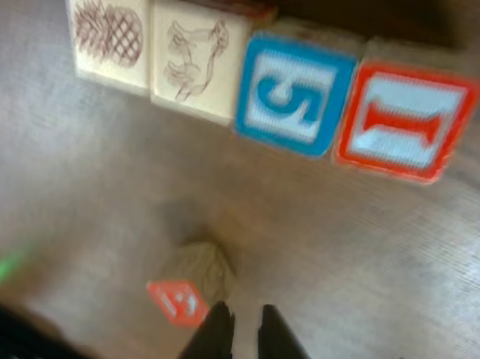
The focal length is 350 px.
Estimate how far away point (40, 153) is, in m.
0.197
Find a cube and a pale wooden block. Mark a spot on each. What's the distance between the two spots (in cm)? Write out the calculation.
Cube: at (304, 54), depth ≈ 9.2 cm
Pale wooden block: at (110, 22), depth ≈ 10.6 cm
Gap across the image ≈ 5.9 cm
Depth gap = 10.6 - 9.2 = 1.4 cm
Distance = √(gap across the image² + depth gap²) = √(5.9² + 1.4²) = 6.1 cm
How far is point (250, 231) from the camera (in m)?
0.174
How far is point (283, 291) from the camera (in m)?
0.189
